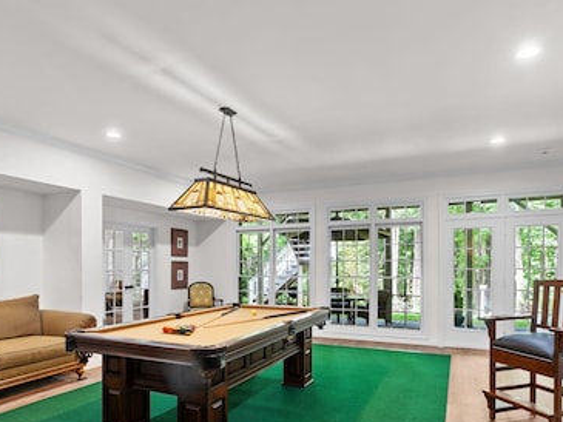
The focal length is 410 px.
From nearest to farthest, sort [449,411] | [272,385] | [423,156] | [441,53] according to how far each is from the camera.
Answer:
[441,53] < [449,411] < [272,385] < [423,156]

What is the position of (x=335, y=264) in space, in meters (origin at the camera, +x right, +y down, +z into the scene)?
(0.89, 0.91, 6.74)

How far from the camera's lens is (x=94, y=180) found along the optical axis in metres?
5.00

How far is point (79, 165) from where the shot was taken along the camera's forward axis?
4.81 m

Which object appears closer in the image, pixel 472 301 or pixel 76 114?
pixel 76 114

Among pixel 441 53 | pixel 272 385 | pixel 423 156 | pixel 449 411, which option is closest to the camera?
pixel 441 53

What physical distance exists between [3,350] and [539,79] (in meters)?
4.97

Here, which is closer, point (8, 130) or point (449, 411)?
point (449, 411)

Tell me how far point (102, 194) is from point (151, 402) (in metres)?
2.70

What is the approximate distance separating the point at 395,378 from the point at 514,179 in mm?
3276

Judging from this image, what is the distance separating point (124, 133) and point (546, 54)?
12.1 feet

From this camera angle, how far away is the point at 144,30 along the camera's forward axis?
2531 mm

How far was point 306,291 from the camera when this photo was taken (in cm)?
691

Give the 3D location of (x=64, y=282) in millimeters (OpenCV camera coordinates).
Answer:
(-2620, 881, 4836)

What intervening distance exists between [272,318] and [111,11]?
2.65m

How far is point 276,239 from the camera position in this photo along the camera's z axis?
7.25 metres

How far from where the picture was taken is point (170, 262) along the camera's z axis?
281 inches

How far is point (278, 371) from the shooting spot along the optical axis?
447 centimetres

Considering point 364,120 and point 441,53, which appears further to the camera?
point 364,120

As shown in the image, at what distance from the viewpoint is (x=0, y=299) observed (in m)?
4.51

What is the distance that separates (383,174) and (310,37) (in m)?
3.98

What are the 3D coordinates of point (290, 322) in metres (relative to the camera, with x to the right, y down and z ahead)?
(0.07, 0.93, 3.31)

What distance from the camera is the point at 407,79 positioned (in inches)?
126
